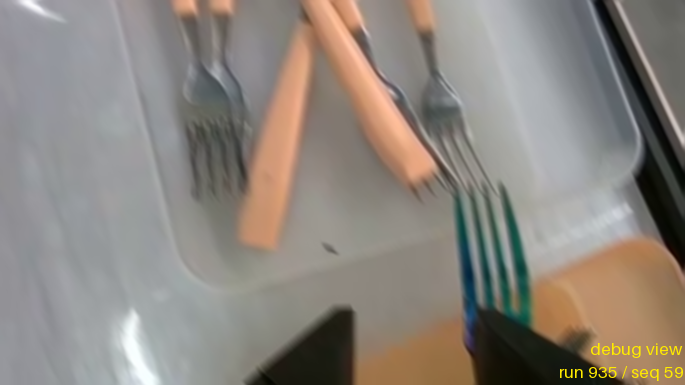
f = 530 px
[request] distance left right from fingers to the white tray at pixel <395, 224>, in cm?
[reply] 0.2 cm to the left
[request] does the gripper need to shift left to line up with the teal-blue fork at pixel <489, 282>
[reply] no
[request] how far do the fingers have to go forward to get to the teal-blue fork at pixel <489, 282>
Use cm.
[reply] 7.9 cm
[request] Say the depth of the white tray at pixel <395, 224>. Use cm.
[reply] 25.8 cm
